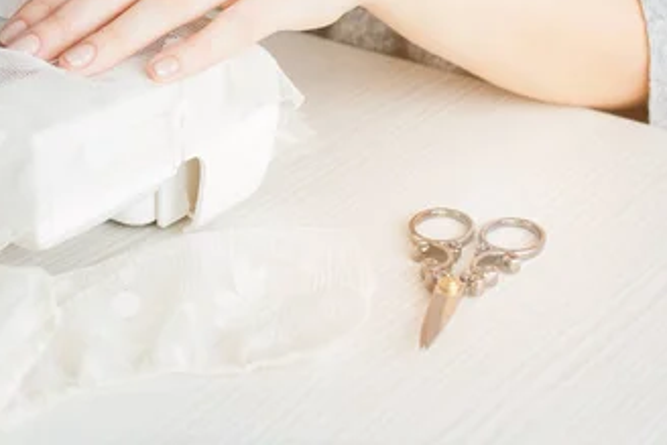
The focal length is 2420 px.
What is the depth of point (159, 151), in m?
1.209
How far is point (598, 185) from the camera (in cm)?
130.5
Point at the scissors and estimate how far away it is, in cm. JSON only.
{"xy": [478, 265], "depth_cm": 120.3}
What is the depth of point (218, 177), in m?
1.248
